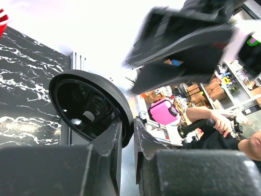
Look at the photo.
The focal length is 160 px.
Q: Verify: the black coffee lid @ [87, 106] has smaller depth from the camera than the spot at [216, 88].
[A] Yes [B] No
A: [A]
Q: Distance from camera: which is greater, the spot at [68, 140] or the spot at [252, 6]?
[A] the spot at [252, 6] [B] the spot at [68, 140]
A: [A]
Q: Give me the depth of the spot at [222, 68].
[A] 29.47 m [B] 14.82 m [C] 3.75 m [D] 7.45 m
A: [C]
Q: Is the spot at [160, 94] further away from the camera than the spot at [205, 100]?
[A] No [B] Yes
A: [A]
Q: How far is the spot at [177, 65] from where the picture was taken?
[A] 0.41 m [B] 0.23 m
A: [B]
